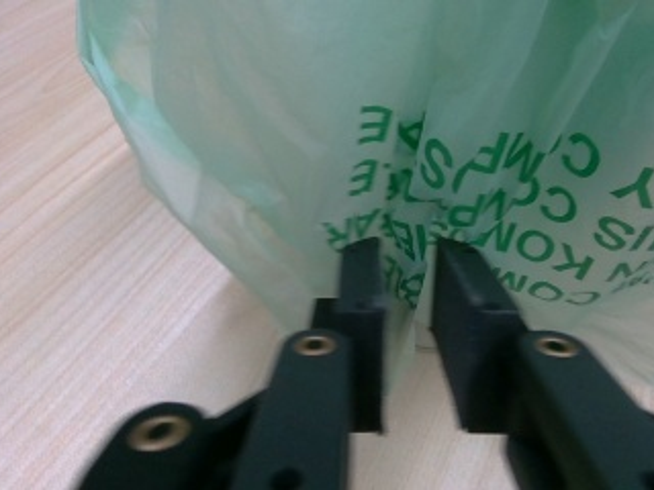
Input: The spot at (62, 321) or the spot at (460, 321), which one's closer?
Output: the spot at (460, 321)
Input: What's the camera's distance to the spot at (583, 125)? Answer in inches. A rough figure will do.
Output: 3 inches
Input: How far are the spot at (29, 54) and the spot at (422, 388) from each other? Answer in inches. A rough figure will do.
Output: 12 inches
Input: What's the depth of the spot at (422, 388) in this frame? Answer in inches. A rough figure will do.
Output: 7 inches
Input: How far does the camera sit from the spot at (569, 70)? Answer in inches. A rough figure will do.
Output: 3 inches
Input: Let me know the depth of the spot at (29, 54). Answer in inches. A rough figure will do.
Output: 11 inches
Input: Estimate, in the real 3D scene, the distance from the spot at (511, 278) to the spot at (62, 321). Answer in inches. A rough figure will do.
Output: 7 inches
